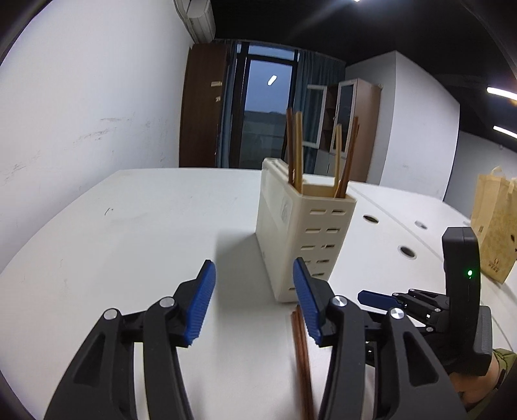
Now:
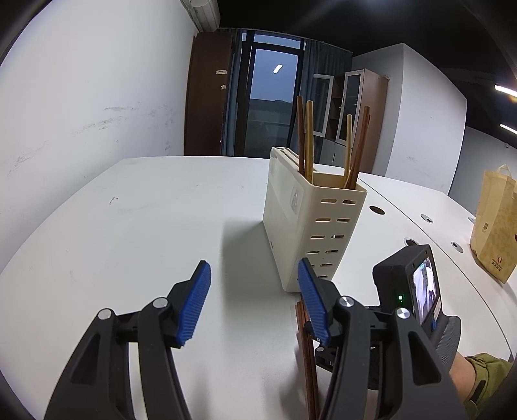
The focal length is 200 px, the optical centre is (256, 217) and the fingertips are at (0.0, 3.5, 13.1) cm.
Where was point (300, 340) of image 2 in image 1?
[295, 349]
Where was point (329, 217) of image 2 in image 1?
[318, 227]
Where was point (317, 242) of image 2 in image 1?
[308, 252]
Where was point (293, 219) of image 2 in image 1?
[283, 229]
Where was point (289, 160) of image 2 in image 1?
[279, 171]
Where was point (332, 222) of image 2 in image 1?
[322, 232]
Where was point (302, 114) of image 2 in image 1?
[291, 125]
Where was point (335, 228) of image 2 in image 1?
[326, 237]
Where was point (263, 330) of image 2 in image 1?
[257, 339]
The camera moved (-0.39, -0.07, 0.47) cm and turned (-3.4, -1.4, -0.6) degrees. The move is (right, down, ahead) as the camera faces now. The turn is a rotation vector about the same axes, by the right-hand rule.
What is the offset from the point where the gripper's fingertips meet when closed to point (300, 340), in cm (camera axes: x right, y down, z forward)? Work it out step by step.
In image 1: (295, 349)
Lens distortion: too large to triangulate
Estimated depth ~ 19.8 cm
Right of the camera ~ 5.2 cm
Down from the camera ~ 14.5 cm
From the fingertips = (right, down, depth) - fingertips = (5.2, 14.5, 19.8) - (0.0, 3.5, 13.1) = (5.2, 11.0, 6.7) cm
Between the fingers? no
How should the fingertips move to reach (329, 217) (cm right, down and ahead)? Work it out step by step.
In image 1: (318, 227)
Lens distortion: small
Corrected for the turn = (318, 227) rotated by (3.4, 1.4, 0.6) degrees = (323, 216)
Disparity in x = 323 - 329 = -6 px, too small to triangulate
Estimated depth ~ 18.8 cm
Right of the camera ~ 7.2 cm
Down from the camera ~ 0.0 cm
From the fingertips = (right, down, depth) - fingertips = (7.2, 0.0, 18.8) - (0.0, 3.5, 13.1) = (7.2, -3.5, 5.7) cm
Between the fingers? no
